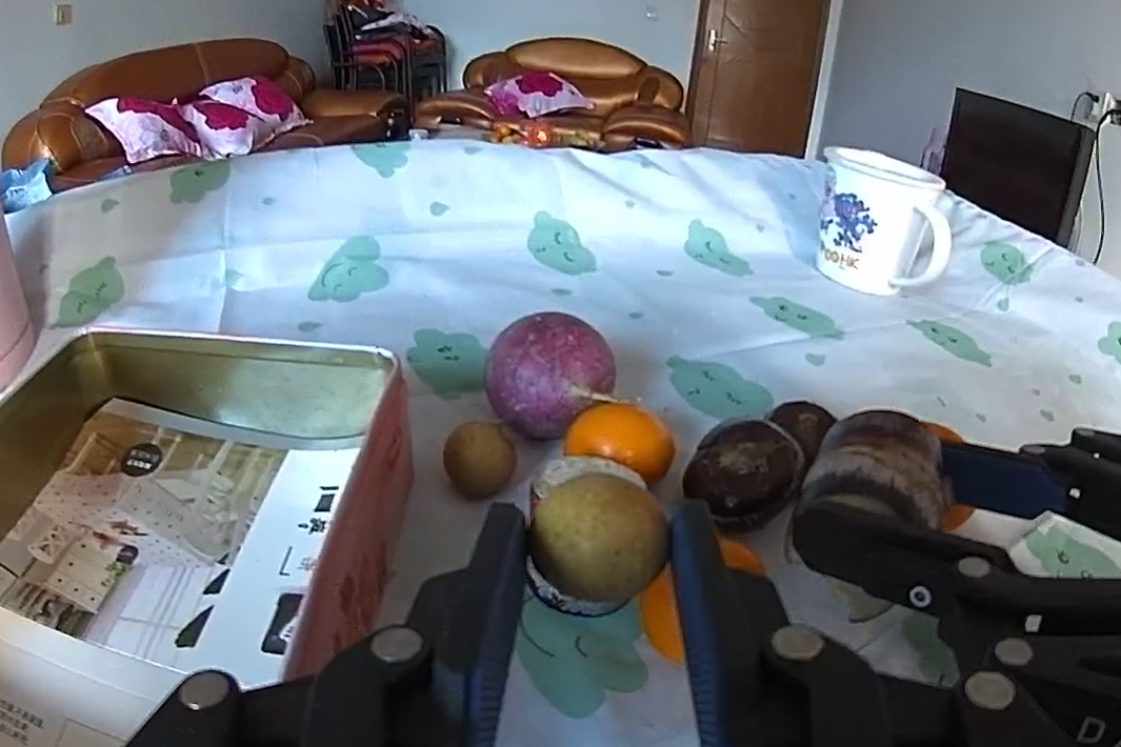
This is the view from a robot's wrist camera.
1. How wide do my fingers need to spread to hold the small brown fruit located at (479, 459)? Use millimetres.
26 millimetres
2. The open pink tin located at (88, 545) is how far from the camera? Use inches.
6.5 inches
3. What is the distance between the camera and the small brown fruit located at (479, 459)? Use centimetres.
21.7 centimetres
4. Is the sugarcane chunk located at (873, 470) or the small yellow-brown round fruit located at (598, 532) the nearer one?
the small yellow-brown round fruit
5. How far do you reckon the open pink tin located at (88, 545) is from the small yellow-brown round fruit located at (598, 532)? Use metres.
0.188 metres
